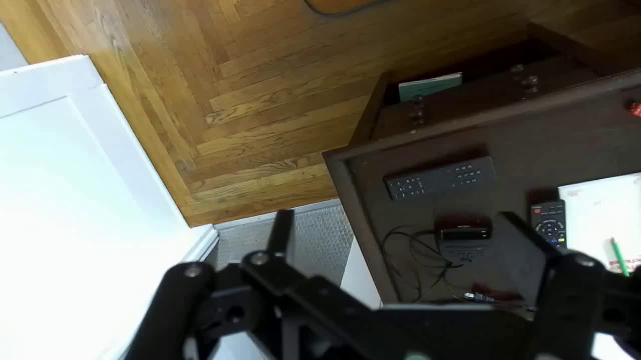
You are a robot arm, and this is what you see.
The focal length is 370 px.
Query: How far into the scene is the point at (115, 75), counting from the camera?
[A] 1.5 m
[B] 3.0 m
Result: [A]
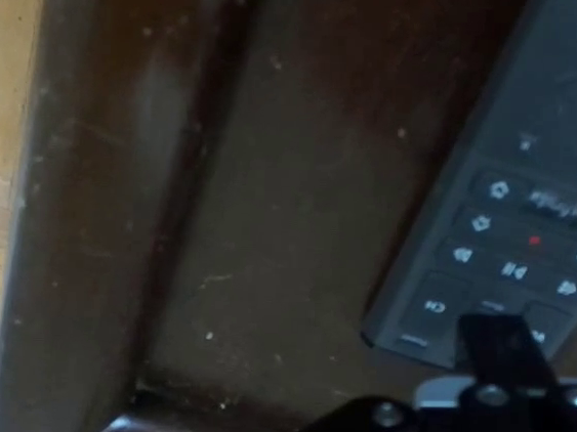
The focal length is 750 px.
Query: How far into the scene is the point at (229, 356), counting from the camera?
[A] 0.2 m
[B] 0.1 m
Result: [A]
